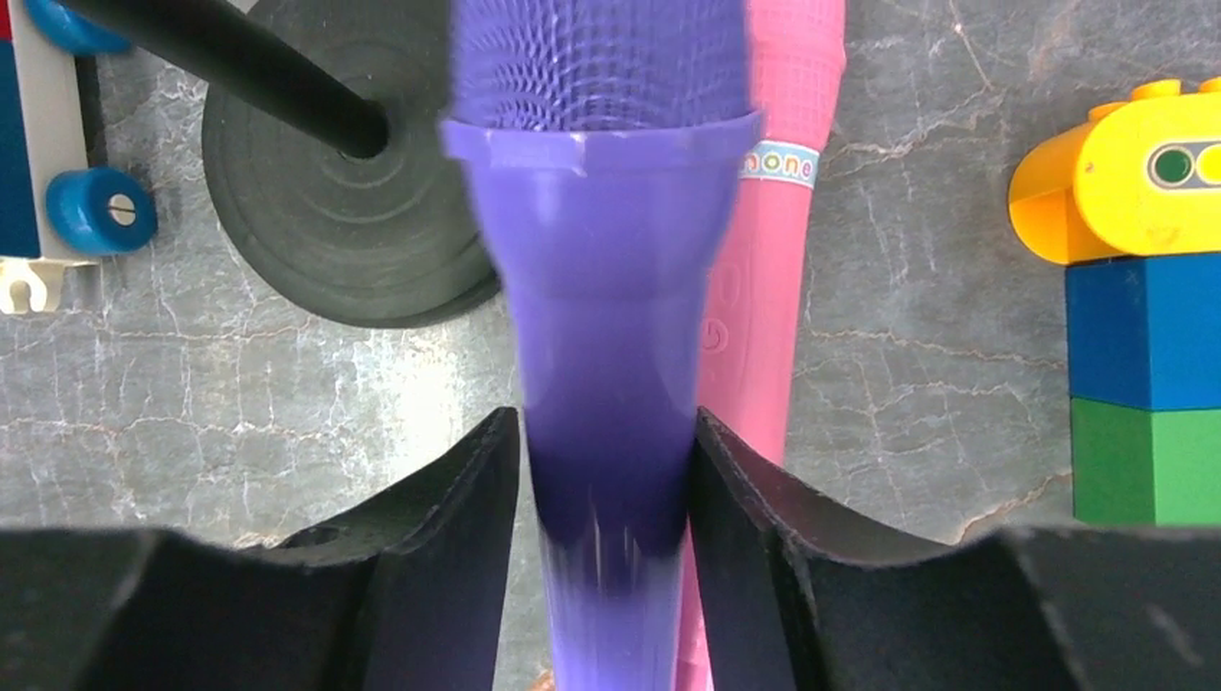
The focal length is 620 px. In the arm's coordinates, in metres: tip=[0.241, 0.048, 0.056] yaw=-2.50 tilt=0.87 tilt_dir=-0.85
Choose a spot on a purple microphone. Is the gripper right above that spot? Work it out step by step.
Purple microphone: at (599, 130)
Going straight down, the gripper lands at: (600, 417)
Offset right in the picture ≈ 0.007 m
Offset up in the picture ≈ 0.048 m
Picture right, in the arm's axes = (cos(yaw), sin(yaw)) = (cos(-2.50), sin(-2.50)) = (-0.801, -0.598)
Picture up, in the arm's axes = (-sin(yaw), cos(yaw)) = (0.598, -0.801)
Move = offset right × picture right + offset up × picture up = 0.007 × (-0.801, -0.598) + 0.048 × (0.598, -0.801) = (0.023, -0.043) m
Target = tip + move = (0.241, 0.048) + (0.023, -0.043) = (0.264, 0.005) m
Distance to move = √(0.023² + (-0.043)²) = 0.049 m
Lined up (within 0.02 m)? 0.049 ≥ 0.02, so no
